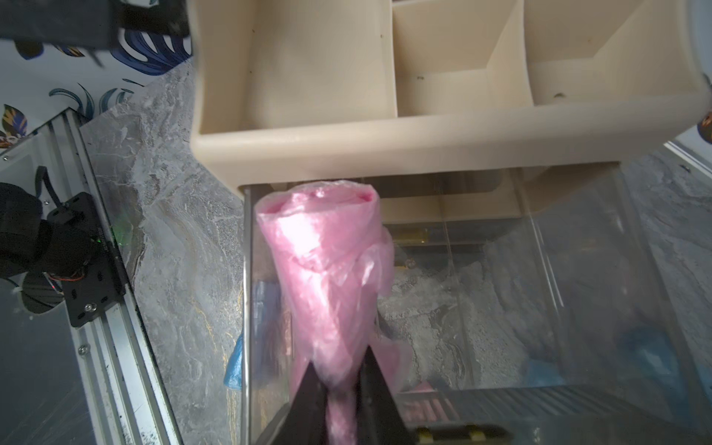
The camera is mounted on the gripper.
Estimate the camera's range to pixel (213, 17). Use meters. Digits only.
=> 0.124
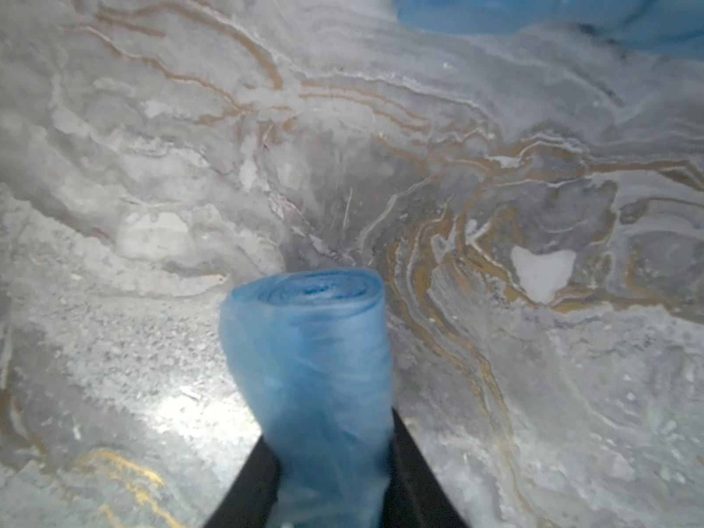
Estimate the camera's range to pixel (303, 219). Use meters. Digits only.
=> 0.096
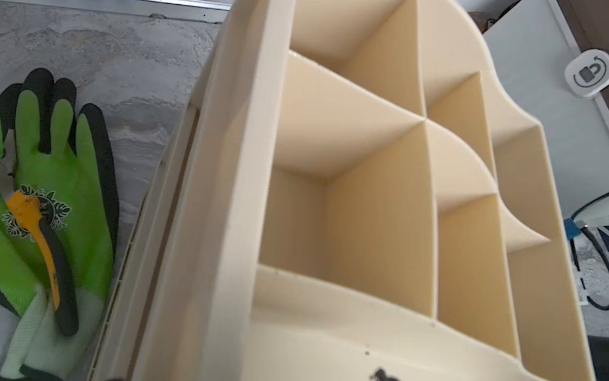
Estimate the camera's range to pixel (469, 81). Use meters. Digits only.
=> 0.179
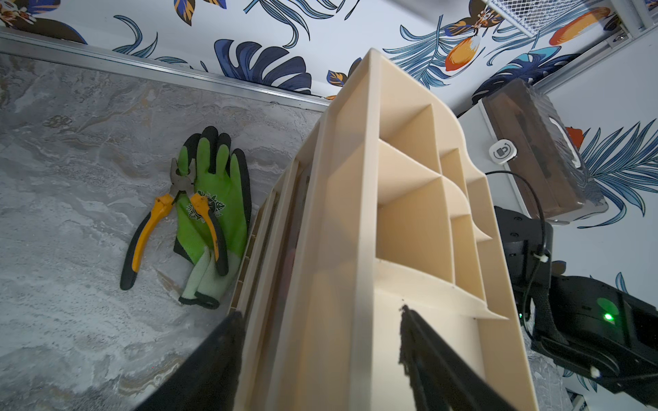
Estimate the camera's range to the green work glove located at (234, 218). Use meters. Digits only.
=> 0.327
